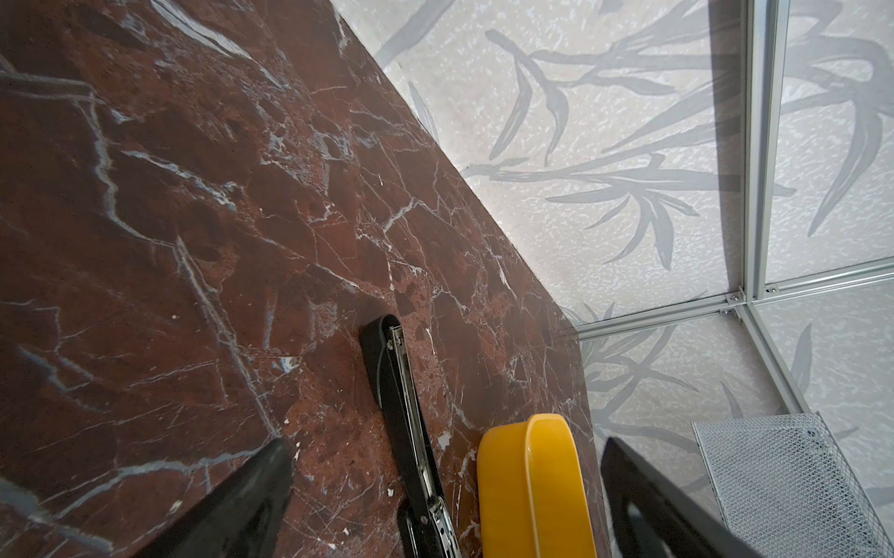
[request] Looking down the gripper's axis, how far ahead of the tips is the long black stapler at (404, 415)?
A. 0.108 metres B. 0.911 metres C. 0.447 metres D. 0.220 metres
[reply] A
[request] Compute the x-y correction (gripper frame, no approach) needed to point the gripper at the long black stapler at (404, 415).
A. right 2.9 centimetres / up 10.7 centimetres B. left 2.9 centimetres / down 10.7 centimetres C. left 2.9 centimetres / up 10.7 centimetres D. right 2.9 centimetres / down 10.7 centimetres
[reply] B
